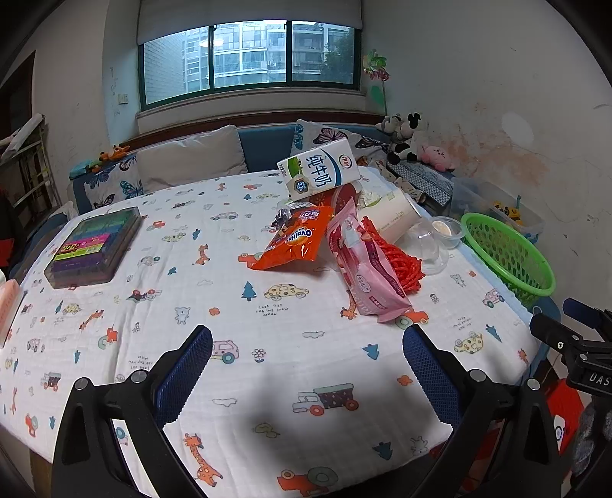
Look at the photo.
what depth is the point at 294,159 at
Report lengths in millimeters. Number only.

311

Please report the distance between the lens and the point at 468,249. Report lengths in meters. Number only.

0.348

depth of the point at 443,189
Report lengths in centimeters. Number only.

100.2

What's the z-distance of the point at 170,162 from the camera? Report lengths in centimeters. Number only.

99.8

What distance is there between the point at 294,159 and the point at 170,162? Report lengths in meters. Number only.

1.035

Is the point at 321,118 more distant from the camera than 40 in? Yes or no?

yes

